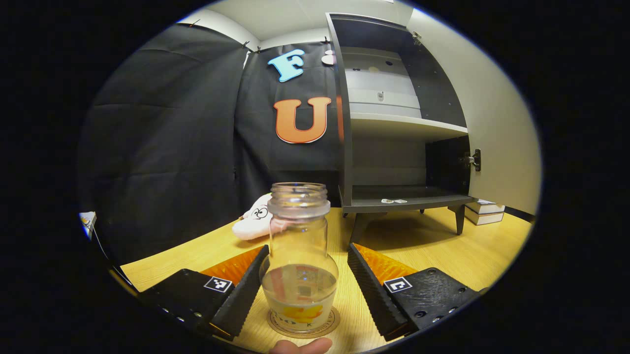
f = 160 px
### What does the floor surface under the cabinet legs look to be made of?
Light wood or wood laminate

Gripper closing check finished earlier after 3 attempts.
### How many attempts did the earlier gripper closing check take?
It took 3 attempts.

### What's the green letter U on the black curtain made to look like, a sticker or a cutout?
The letter U is orange, not green, and it looks like a cutout.

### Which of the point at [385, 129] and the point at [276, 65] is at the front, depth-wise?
the point at [385, 129]

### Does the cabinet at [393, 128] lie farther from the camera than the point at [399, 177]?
nope

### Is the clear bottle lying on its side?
No, it's standing upright.

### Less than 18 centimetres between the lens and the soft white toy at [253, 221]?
nope

